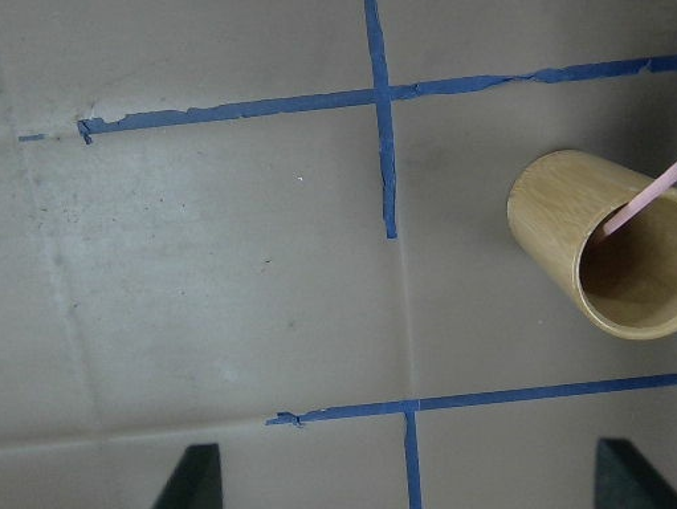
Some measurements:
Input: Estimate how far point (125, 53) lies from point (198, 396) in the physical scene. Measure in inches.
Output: Approx. 10.1 in.
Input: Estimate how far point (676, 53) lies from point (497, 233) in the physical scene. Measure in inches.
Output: Approx. 6.6 in.
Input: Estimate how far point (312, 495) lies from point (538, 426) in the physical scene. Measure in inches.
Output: Approx. 7.5 in.
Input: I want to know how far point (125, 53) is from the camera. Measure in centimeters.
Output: Approx. 40.2 cm.
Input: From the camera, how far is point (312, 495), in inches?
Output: Approx. 20.1 in.
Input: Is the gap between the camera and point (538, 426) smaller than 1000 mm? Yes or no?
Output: Yes.
